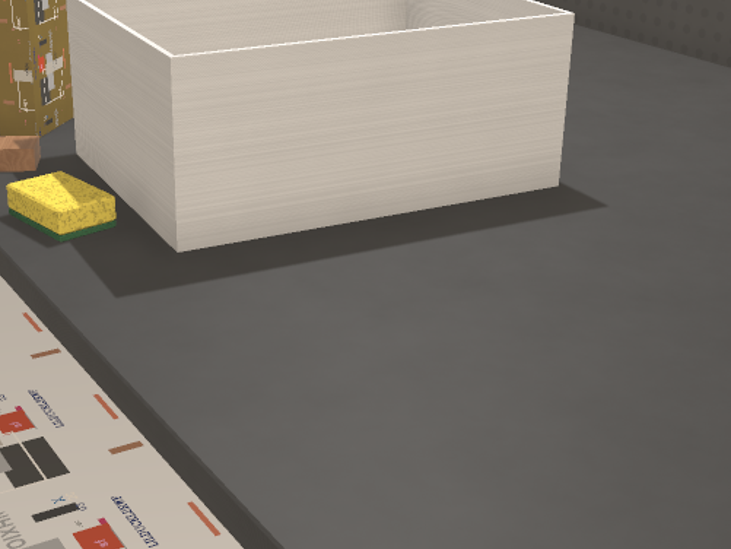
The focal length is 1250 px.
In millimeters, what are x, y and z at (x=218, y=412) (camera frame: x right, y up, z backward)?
(-97, -91, -817)

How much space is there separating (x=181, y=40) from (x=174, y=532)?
0.754m

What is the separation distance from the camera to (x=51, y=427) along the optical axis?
1.993 m

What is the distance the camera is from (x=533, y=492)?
0.745 metres

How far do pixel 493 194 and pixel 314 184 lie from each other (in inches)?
7.75

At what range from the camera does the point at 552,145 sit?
122.0 centimetres

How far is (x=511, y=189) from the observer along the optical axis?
1216 mm

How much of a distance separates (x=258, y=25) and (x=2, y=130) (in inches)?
12.01

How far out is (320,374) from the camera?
0.870m

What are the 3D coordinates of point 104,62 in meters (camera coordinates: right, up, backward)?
(-0.245, 0.200, -1.158)

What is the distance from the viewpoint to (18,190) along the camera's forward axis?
1.110 meters

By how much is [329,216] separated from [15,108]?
425 millimetres

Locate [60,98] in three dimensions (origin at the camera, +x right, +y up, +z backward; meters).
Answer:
(-0.343, 0.198, -1.383)

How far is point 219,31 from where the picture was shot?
4.351 feet

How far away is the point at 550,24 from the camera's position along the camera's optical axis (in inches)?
45.91

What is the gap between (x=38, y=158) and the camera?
1273 mm
